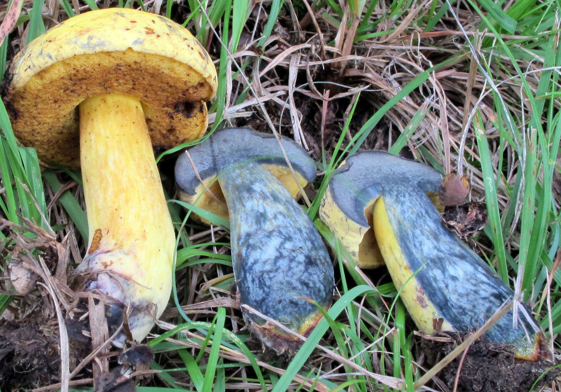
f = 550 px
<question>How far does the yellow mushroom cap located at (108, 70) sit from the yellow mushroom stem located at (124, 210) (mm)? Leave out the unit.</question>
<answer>53</answer>
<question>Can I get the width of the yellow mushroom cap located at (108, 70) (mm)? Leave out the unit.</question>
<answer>78</answer>
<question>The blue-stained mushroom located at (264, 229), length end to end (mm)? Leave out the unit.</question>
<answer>92</answer>
